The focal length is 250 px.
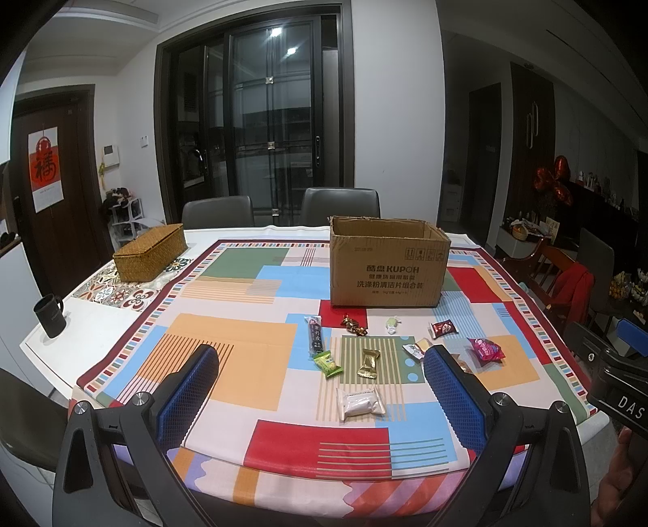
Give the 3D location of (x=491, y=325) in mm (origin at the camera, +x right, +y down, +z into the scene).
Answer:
(362, 106, 435)

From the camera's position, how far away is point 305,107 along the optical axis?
1427 millimetres

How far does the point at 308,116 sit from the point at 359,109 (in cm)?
36.5

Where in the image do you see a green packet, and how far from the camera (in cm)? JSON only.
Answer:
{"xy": [327, 364], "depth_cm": 36.6}

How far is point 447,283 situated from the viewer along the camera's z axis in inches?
23.23

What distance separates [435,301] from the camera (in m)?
0.49

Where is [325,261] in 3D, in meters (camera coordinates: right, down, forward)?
(0.012, -0.039, 0.704)

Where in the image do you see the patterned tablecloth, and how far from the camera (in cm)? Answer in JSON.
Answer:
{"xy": [227, 345], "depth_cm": 41.8}

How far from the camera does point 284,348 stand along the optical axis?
41.4cm

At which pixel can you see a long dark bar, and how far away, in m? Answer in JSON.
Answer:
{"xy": [314, 335], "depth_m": 0.422}

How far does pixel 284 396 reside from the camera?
0.33 m

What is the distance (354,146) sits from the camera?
1434 millimetres

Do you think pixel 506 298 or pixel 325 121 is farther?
pixel 325 121

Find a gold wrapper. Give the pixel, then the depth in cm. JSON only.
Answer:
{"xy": [369, 364], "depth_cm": 36.6}

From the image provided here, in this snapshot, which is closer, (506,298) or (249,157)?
(506,298)

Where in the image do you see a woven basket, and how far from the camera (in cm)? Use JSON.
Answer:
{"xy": [148, 251], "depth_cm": 59.8}

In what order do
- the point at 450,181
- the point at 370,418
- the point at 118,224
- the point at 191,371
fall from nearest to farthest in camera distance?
the point at 191,371 → the point at 370,418 → the point at 118,224 → the point at 450,181

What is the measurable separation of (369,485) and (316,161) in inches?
68.01

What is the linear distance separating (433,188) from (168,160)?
209.1 cm

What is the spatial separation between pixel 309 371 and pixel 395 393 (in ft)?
0.45

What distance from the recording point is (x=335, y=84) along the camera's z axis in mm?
1322

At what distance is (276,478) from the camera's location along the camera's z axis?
0.707 feet

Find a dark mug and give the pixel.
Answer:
(50, 315)
